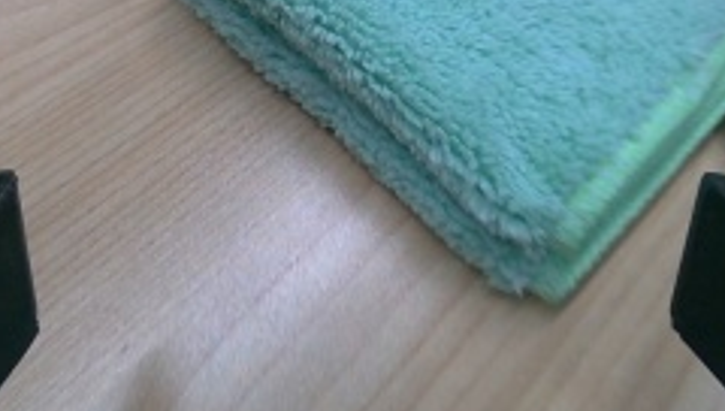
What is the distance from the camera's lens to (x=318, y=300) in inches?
5.45

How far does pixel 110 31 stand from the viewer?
6.43 inches

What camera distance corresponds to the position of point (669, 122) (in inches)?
5.51

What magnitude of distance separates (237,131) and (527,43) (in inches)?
2.68

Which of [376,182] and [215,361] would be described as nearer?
[215,361]

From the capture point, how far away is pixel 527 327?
5.52 inches

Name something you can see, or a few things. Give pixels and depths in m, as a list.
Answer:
- towel [518, 22]: 0.146 m

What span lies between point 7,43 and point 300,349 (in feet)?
0.35

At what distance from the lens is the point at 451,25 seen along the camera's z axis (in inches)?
5.63

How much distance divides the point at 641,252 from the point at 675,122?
2.9 centimetres

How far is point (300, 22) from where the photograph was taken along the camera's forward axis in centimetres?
14.2

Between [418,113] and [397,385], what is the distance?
5.5 centimetres

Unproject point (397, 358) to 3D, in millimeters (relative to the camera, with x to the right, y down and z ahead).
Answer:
(7, 31, 135)

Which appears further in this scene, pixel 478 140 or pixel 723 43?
pixel 723 43

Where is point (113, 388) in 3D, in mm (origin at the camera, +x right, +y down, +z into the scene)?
(-50, 36, 127)

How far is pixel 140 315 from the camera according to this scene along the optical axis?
0.13 meters

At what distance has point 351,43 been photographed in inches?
5.46
